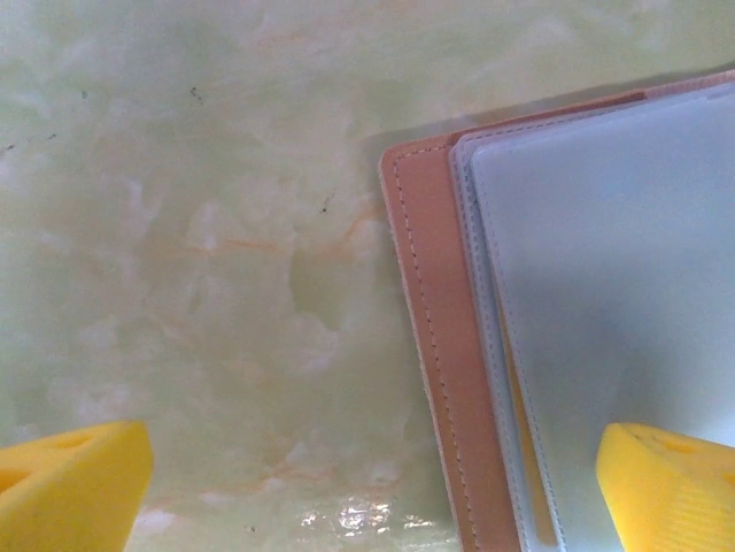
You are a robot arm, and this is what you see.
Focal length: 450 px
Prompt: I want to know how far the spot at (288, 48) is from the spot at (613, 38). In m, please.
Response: Looks like 0.075 meters.

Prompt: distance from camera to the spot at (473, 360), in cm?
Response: It's about 10.1 centimeters away.

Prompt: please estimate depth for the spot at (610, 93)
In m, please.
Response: Around 0.102 meters.

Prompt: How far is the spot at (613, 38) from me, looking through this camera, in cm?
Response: Approximately 10.2 centimeters.

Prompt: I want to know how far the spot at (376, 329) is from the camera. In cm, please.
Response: It's 10.7 centimeters away.

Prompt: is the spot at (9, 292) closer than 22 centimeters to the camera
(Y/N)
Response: Y

